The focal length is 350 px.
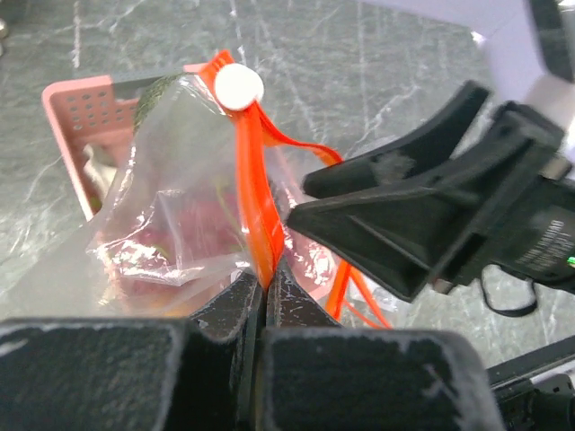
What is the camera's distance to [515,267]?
0.604 ft

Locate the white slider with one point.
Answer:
(239, 87)

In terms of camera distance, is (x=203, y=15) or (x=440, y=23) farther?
(x=440, y=23)

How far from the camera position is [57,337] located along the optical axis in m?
0.033

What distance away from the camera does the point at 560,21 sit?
0.161 meters

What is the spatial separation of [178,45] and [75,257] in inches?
12.82

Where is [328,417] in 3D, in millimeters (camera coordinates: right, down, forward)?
(4, 17, 30)

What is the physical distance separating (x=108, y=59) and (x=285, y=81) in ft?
0.825

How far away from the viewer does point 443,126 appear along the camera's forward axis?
0.670 feet

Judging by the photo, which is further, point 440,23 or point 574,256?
point 440,23

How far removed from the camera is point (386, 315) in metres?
0.488

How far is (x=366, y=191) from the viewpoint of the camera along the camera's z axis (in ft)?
0.584

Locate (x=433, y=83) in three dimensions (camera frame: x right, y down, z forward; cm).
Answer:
(29.8, -27.3, 70.8)

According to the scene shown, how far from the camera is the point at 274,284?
0.360 ft

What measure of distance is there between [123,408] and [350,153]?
556 millimetres

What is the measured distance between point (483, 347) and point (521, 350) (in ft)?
0.278

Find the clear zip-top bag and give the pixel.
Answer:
(171,206)

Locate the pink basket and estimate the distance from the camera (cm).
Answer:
(76, 99), 34.9 cm

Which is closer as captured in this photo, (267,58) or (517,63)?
(267,58)

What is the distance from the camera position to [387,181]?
22.4cm
